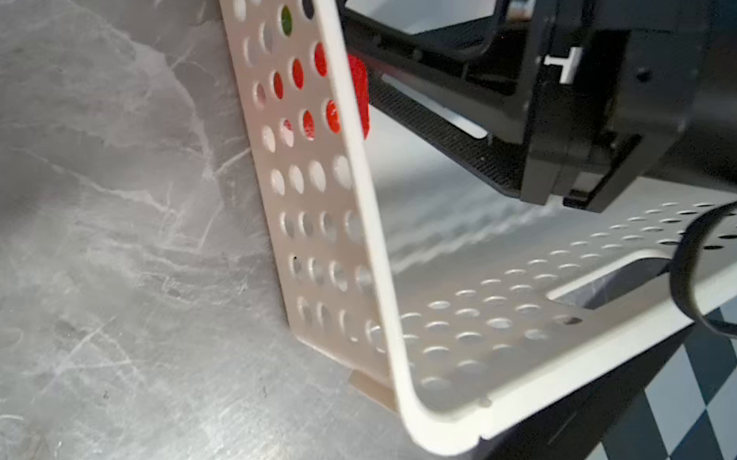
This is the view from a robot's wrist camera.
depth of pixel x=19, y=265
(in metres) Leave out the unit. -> 0.157
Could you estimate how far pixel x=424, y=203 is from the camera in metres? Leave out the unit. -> 0.251
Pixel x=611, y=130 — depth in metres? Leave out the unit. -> 0.136
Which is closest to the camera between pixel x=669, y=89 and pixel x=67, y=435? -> pixel x=669, y=89
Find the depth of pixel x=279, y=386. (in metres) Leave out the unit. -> 0.210
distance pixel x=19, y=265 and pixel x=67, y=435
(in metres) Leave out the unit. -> 0.055
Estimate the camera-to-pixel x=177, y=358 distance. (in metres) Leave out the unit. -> 0.187
